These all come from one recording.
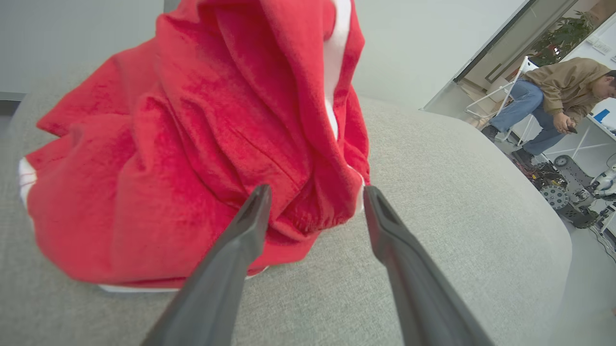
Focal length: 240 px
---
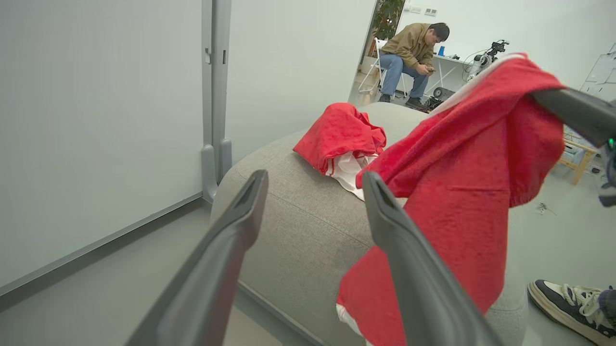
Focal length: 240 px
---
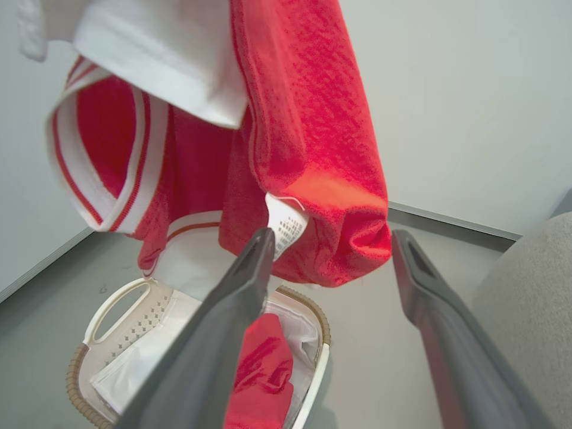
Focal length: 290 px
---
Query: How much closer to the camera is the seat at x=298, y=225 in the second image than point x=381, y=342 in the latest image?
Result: 15.4 cm.
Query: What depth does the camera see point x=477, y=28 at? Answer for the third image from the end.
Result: 78.4 cm.
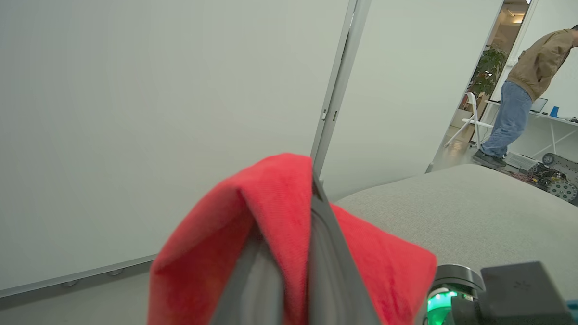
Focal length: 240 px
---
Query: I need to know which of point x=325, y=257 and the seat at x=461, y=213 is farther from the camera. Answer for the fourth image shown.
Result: The seat at x=461, y=213.
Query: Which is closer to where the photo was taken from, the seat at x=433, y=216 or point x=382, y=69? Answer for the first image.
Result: The seat at x=433, y=216.
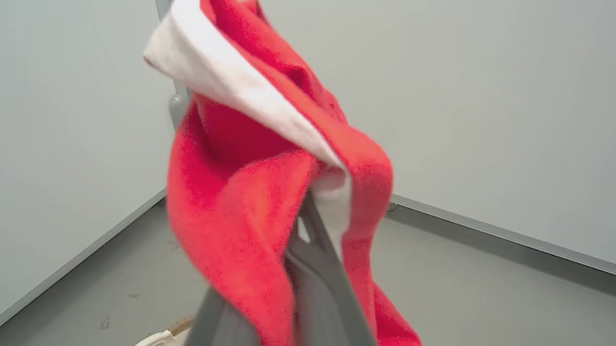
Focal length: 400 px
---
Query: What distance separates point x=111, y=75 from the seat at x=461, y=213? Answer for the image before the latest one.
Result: 82.4 cm.
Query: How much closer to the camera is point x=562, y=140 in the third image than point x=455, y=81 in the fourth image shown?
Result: 67.7 cm.
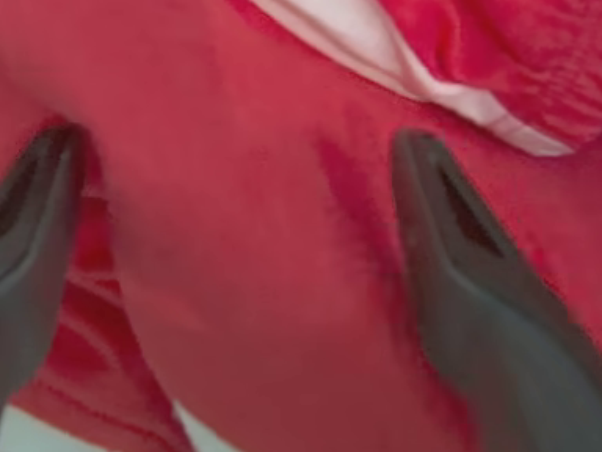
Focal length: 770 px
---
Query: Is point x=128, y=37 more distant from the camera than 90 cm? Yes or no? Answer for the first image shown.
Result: No.
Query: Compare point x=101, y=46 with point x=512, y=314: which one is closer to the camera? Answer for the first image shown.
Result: Point x=512, y=314.
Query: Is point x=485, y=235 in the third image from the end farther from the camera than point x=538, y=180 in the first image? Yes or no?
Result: No.
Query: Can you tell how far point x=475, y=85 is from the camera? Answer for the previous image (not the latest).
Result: 56.7 cm.
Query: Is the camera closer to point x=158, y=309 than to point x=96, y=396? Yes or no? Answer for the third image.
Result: No.
